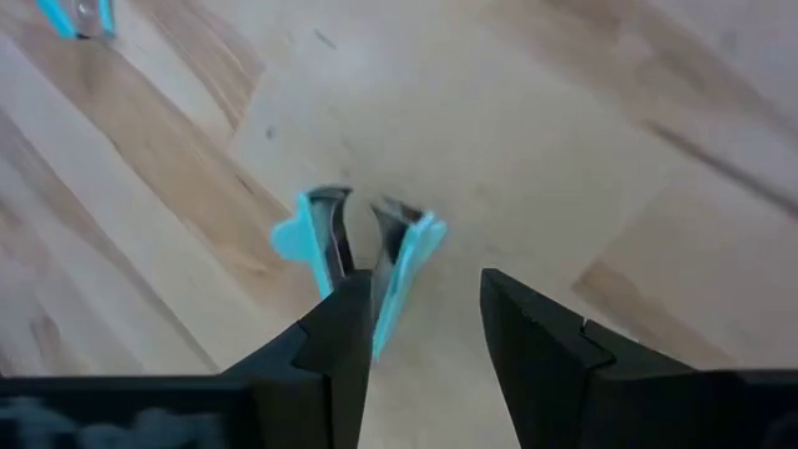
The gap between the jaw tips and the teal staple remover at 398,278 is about 23 millimetres.
